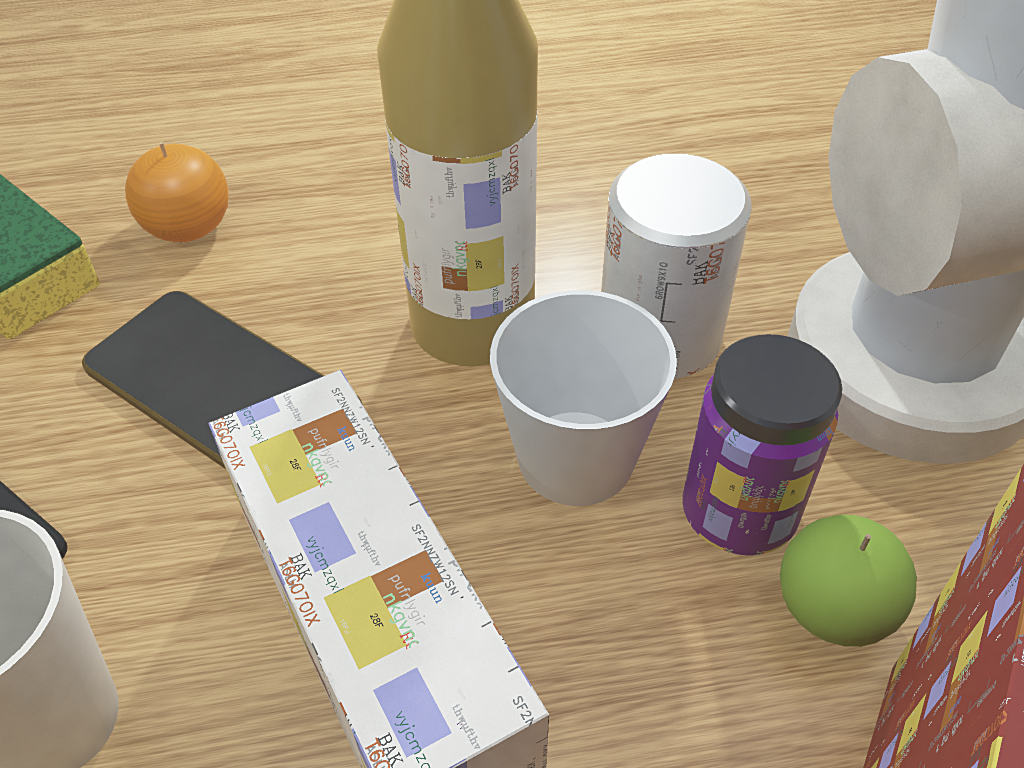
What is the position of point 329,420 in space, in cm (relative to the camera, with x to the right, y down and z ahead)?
(-8.5, 1.7, 47.1)

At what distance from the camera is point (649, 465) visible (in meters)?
0.548

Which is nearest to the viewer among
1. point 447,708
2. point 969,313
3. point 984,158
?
point 447,708

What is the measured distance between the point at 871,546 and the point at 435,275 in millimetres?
258

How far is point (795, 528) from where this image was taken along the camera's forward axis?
1.655 feet

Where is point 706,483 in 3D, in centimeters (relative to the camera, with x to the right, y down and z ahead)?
(9.3, 4.7, 48.2)

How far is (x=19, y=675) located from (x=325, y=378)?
0.185 meters

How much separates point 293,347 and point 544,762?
0.975 feet

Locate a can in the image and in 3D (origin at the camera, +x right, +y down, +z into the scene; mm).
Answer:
(678, 248), at (83, -68, 505)

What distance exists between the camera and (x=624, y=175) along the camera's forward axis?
0.535 metres

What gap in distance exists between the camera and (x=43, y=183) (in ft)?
2.325

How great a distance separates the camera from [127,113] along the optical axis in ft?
2.499

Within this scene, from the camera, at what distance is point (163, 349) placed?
0.595 metres

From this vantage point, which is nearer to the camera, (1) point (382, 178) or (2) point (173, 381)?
(2) point (173, 381)

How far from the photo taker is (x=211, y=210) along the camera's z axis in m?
0.642

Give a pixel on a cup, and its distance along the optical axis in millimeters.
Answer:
(581, 383), 553 millimeters

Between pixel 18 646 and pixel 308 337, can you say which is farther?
pixel 308 337

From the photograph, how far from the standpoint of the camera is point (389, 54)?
1.513ft

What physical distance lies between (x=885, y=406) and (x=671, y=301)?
124mm
